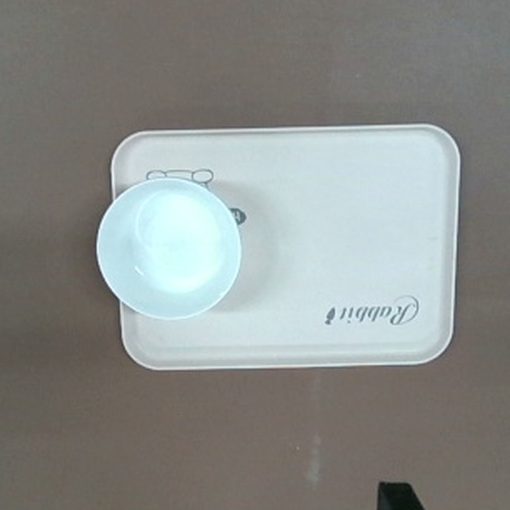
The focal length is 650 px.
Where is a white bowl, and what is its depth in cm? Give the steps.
Location: (167, 245)
Edges: (97, 249), (240, 249)
Size in the image = 240 - 97 = 143 px
Actual size ≈ 12.0 cm
Distance from the camera = focal length * actual size / size in the image = 650 * 12.0 / 143 = 54.5 cm
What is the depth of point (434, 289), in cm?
59.5
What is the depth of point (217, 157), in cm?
57.4
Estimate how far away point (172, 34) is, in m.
0.55
